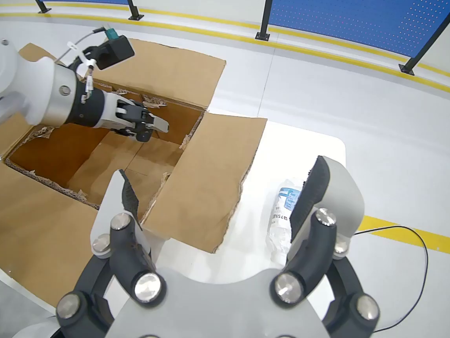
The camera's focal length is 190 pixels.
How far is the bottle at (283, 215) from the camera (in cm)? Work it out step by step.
Real span ≈ 16.8 cm
Opposite edges: (274, 262), (290, 180)
Span in the image = √((290 - 274)² + (262 - 180)²) = 84 px
Distance = focal length × real span / span in the image = 190 × 16.8 / 84 = 38.0 cm
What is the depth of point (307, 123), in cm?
139.9
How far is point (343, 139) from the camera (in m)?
1.333
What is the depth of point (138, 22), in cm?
204.9
